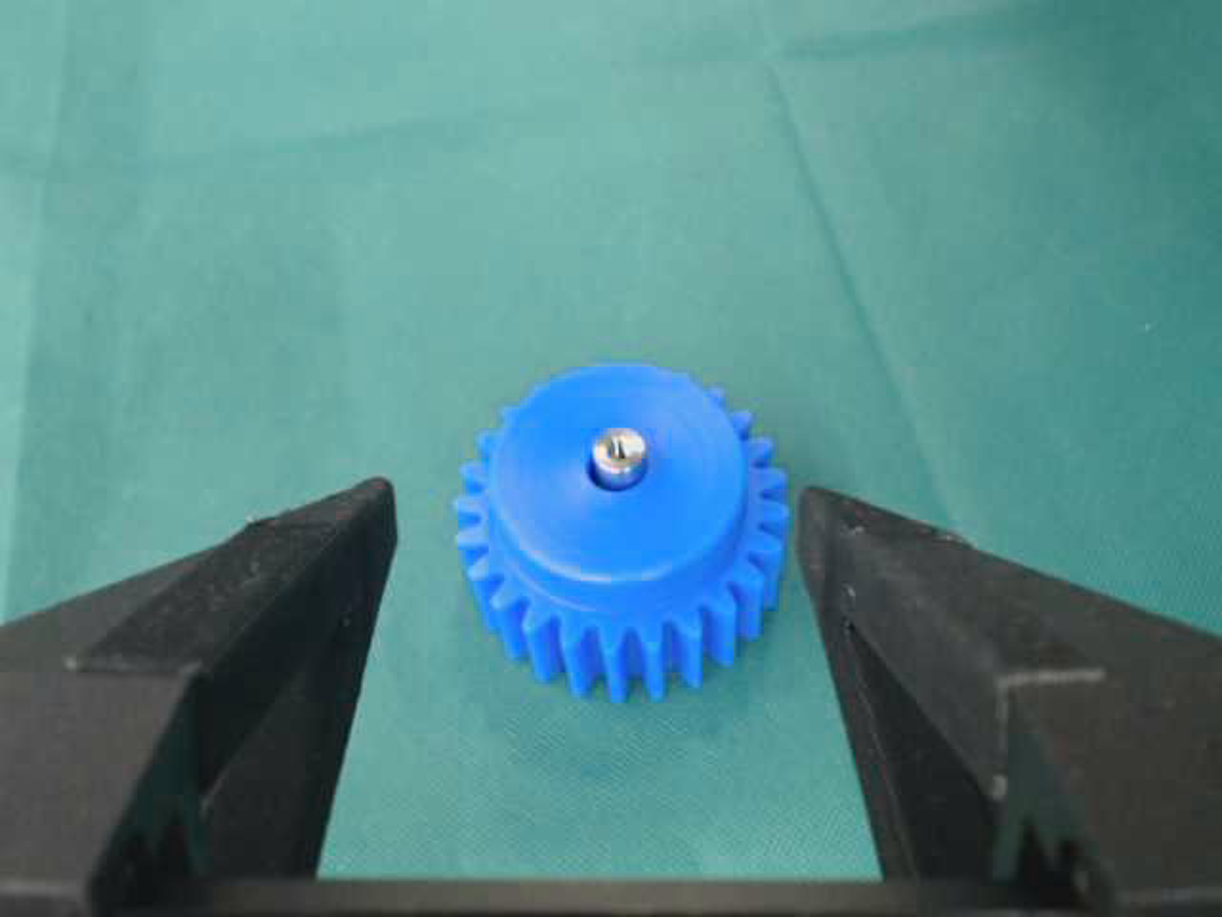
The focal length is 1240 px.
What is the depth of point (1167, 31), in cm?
40.6
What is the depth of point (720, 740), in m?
0.291
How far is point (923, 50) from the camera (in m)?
0.410
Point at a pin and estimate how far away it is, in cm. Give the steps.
Position in the image: (615, 457)
Endpoints: (618, 428), (618, 490)
Span in pixels = 490 - 428 = 62 px
Physical span ≈ 1.4 cm
Depth = focal length · physical span / span in pixels = 1240 · 1.4 / 62 = 28.0 cm
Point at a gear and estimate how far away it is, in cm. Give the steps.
Position in the image: (621, 526)
Endpoints: (615, 365), (631, 693)
Span in pixels = √((631 - 615)² + (693 - 365)²) = 328 px
Physical span ≈ 7.9 cm
Depth = focal length · physical span / span in pixels = 1240 · 7.9 / 328 = 29.9 cm
